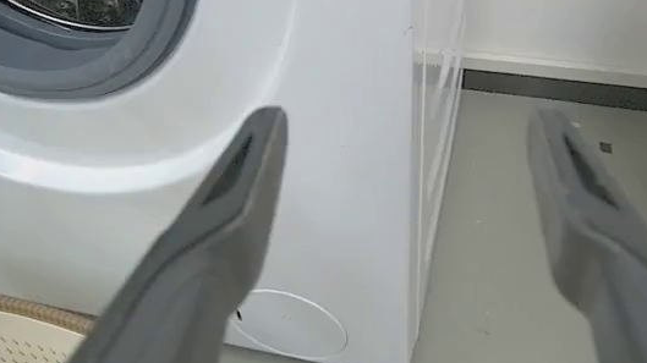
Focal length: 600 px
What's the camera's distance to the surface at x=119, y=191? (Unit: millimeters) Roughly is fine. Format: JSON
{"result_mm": 514}
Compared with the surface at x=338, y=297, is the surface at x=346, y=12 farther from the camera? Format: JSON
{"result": false}
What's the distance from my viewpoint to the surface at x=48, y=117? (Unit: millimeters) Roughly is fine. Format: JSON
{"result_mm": 512}
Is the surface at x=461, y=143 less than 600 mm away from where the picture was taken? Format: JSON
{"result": false}
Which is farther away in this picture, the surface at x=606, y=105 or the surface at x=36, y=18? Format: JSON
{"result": "surface at x=606, y=105"}
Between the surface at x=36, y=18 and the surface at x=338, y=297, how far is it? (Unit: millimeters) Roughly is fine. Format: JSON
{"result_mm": 366}
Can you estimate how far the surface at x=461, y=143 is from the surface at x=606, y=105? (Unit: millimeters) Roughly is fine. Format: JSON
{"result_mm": 248}
